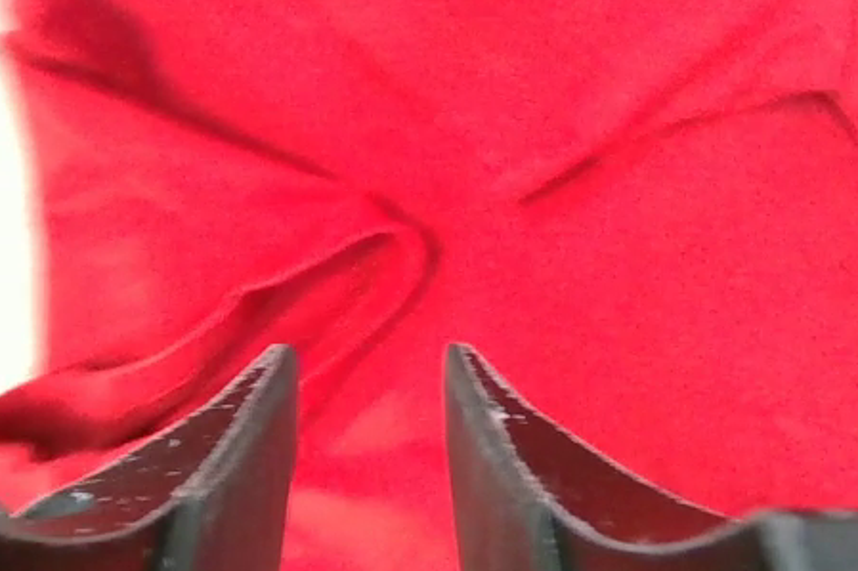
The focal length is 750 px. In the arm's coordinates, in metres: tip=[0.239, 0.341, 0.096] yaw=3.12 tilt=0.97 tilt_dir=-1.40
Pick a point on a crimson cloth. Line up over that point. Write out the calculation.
Crimson cloth: pixel (637, 81)
Spot straight below the gripper: (441, 343)
Offset right in the picture ≈ 0.057 m
Offset up in the picture ≈ 0.073 m
Picture right, in the arm's axes = (cos(yaw), sin(yaw)) = (cos(3.12), sin(3.12)) = (-1.000, 0.022)
Picture up, in the arm's axes = (-sin(yaw), cos(yaw)) = (-0.022, -1.000)
Move = offset right × picture right + offset up × picture up = 0.057 × (-1.000, 0.022) + 0.073 × (-0.022, -1.000) = (-0.059, -0.072) m
Goal = tip + move = (0.239, 0.341) + (-0.059, -0.072) = (0.180, 0.269) m
Length of the move = √((-0.059)² + (-0.072)²) = 0.093 m
Lined up before moving (within 0.02 m)? 0.093 ≥ 0.02, so no
